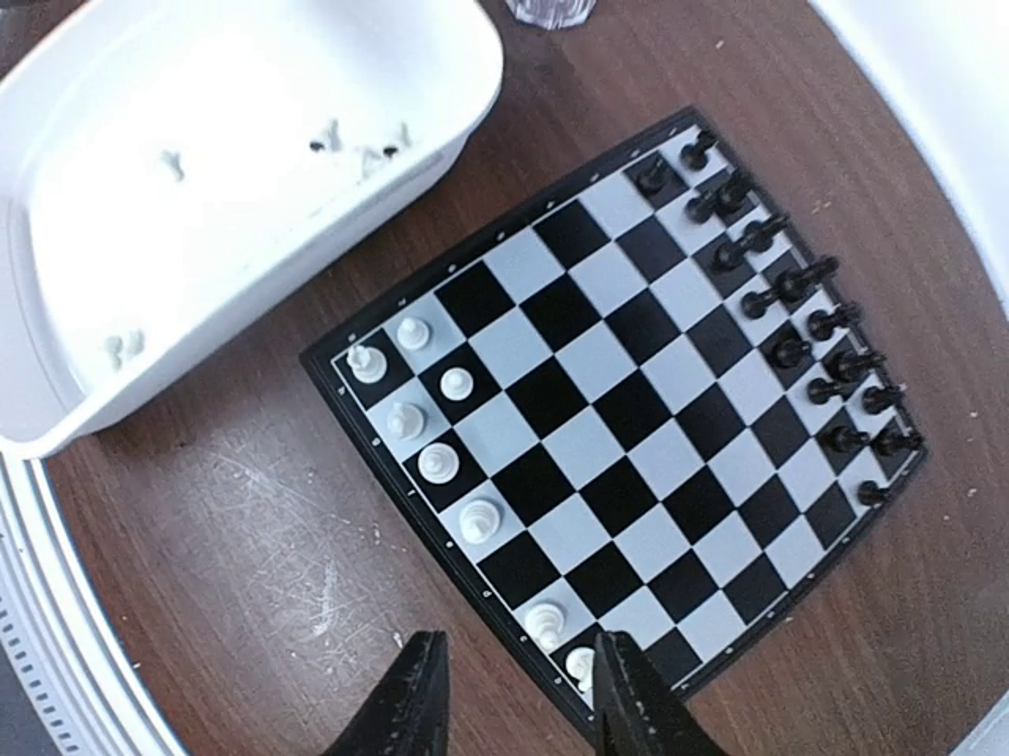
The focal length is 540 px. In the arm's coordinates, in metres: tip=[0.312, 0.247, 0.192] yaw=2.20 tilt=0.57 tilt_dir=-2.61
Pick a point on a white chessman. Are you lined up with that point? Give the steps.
White chessman: at (544, 621)
Going straight down, the gripper lands at: (499, 535)
Offset right in the image: about 0.022 m
Offset up in the image: about -0.046 m
Image right, in the arm's axes = (cos(yaw), sin(yaw)) = (cos(2.20), sin(2.20)) = (-0.589, 0.808)
Image up, in the arm's axes = (-sin(yaw), cos(yaw)) = (-0.808, -0.589)
Move = offset right * image right + offset up * image up = 0.022 * (-0.589, 0.808) + (-0.046) * (-0.808, -0.589) = (0.024, 0.045) m
New position = tip + move = (0.312, 0.247) + (0.024, 0.045) = (0.336, 0.292) m
Length of the move = sqrt(0.024^2 + 0.045^2) = 0.051 m
Lined up (within 0.02 m)? 0.051 >= 0.02, so no
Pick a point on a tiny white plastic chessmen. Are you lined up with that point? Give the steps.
Tiny white plastic chessmen: at (481, 518)
Going straight down, the gripper lands at: (499, 535)
Offset right in the image: about -0.008 m
Offset up in the image: about 0.008 m
Image right, in the arm's axes = (cos(yaw), sin(yaw)) = (cos(2.20), sin(2.20)) = (-0.589, 0.808)
Image up, in the arm's axes = (-sin(yaw), cos(yaw)) = (-0.808, -0.589)
Move = offset right * image right + offset up * image up = -0.008 * (-0.589, 0.808) + 0.008 * (-0.808, -0.589) = (-0.002, -0.011) m
New position = tip + move = (0.312, 0.247) + (-0.002, -0.011) = (0.310, 0.236) m
Length of the move = sqrt((-0.002)^2 + (-0.011)^2) = 0.011 m
Lined up (within 0.02 m)? 0.011 < 0.02, so yes
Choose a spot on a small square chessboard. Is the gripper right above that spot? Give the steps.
Small square chessboard: at (667, 479)
Going straight down, the gripper lands at: (499, 535)
Offset right in the image: about 0.088 m
Offset up in the image: about 0.025 m
Image right, in the arm's axes = (cos(yaw), sin(yaw)) = (cos(2.20), sin(2.20)) = (-0.589, 0.808)
Image up, in the arm's axes = (-sin(yaw), cos(yaw)) = (-0.808, -0.589)
Move = offset right * image right + offset up * image up = 0.088 * (-0.589, 0.808) + 0.025 * (-0.808, -0.589) = (-0.072, 0.056) m
New position = tip + move = (0.312, 0.247) + (-0.072, 0.056) = (0.240, 0.303) m
Length of the move = sqrt((-0.072)^2 + 0.056^2) = 0.091 m
Lined up (within 0.02 m)? 0.091 >= 0.02, so no
